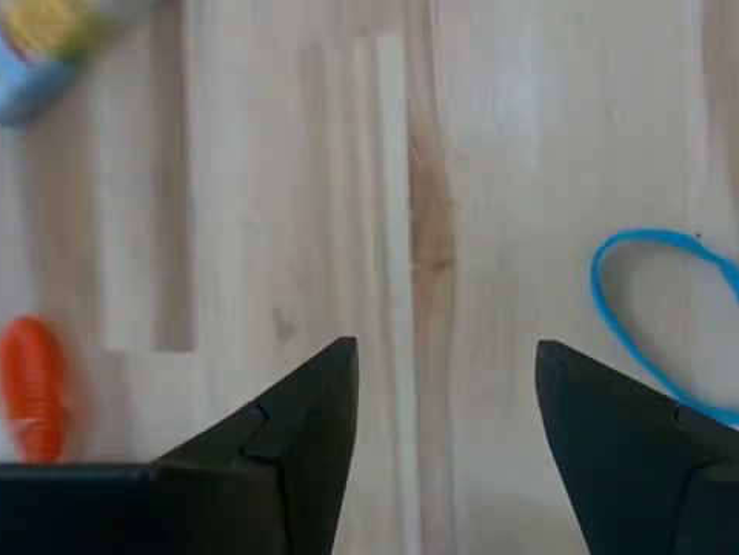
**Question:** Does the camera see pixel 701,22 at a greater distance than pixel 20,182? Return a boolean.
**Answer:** False

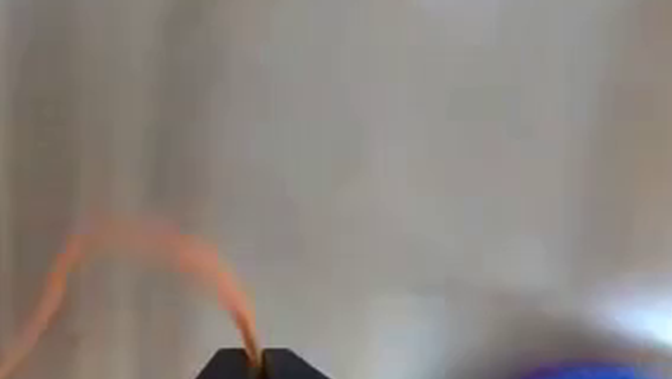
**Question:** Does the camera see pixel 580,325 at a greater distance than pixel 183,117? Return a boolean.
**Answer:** True

